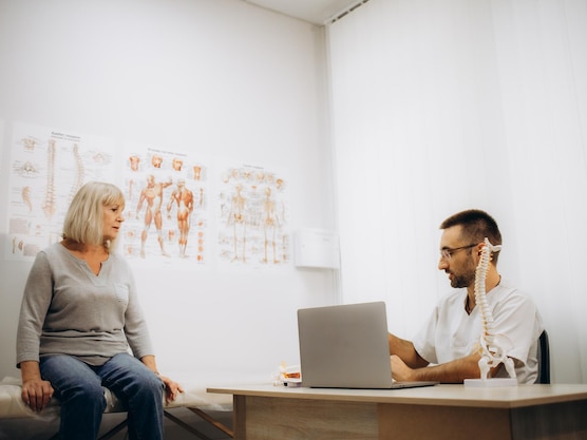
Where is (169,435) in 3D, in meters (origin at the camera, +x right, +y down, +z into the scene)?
(-0.65, 1.13, 3.04)

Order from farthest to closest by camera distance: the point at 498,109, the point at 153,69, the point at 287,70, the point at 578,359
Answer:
the point at 287,70, the point at 153,69, the point at 498,109, the point at 578,359

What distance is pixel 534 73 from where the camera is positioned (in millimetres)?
2748

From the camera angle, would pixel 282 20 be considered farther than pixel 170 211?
Yes

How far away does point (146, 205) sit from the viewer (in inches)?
127

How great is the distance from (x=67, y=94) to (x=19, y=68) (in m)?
0.26

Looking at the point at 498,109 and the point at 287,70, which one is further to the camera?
the point at 287,70

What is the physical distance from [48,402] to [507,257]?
6.84ft

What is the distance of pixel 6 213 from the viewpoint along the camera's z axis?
9.20 feet

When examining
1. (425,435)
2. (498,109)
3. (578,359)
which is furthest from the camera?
(498,109)

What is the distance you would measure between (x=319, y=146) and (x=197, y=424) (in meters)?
2.01

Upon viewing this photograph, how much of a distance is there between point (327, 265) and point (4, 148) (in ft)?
6.64

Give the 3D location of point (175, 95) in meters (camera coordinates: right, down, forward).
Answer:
(-0.71, -0.75, 3.48)

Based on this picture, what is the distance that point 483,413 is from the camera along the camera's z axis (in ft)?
4.04

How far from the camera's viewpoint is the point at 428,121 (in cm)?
330

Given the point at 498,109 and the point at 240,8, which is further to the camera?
the point at 240,8

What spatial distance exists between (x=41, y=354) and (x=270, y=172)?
1.90m

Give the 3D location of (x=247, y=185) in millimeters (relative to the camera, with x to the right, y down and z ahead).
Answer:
(-289, -219, 3657)

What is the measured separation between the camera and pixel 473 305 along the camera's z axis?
235 centimetres

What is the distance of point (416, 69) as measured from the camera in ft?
11.2

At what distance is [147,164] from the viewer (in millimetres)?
3275

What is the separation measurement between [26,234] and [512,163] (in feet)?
7.83

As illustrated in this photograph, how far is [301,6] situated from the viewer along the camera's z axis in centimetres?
404
